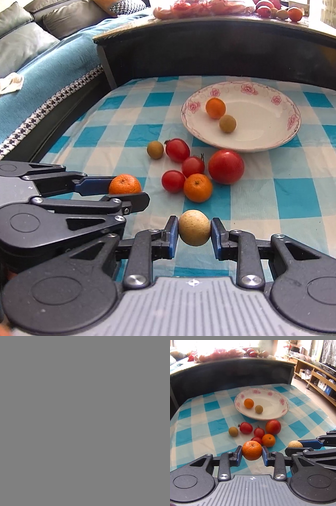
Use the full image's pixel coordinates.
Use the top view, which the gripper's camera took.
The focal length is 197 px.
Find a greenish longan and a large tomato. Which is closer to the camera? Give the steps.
Greenish longan: at (155, 150), depth ≈ 27.0 cm
Large tomato: at (226, 166), depth ≈ 21.8 cm
Comparison: 21.8 < 27.0
Answer: large tomato
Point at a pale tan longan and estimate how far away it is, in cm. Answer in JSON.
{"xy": [193, 227], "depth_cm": 12.4}
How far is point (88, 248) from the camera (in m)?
0.076
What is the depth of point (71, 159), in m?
0.297
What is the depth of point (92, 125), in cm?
34.9
